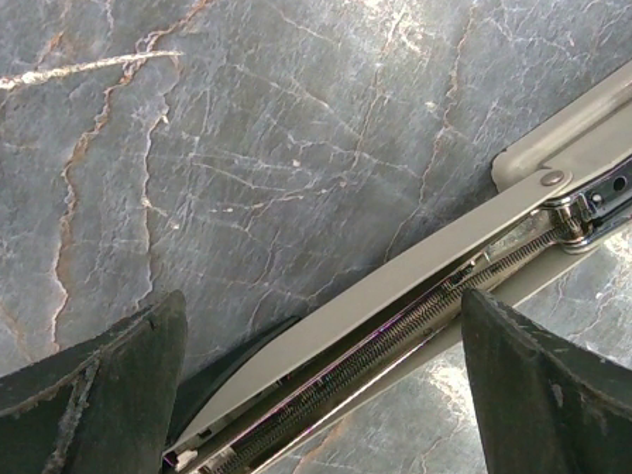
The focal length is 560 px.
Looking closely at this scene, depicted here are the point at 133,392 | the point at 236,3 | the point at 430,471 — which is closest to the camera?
the point at 133,392

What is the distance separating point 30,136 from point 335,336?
8.9 centimetres

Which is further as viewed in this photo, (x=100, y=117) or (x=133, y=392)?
(x=100, y=117)

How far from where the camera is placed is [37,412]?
0.075m

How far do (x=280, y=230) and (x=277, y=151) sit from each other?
0.022m

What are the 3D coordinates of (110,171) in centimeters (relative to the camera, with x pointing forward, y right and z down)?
(14.3, -5.3, -1.7)

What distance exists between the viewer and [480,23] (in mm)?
151

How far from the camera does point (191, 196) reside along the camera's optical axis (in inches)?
5.87

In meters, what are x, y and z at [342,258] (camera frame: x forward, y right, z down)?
(0.164, 0.008, 0.006)

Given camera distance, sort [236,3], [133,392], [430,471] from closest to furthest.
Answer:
[133,392] < [236,3] < [430,471]

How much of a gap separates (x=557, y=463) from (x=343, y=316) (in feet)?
0.219

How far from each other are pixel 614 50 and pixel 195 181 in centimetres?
12.9

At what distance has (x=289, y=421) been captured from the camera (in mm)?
143

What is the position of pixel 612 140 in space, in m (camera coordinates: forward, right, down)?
(0.146, 0.080, -0.026)

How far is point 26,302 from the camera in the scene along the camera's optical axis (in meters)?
0.148

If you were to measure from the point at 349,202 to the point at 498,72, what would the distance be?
0.186 ft

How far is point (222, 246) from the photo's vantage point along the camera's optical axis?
155 mm

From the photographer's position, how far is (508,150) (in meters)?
0.164

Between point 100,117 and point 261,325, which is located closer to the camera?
point 100,117

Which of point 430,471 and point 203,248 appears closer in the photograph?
point 203,248

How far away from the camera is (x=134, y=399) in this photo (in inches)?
4.36

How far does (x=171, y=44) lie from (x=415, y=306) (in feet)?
0.295

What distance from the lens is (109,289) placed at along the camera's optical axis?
0.152 metres
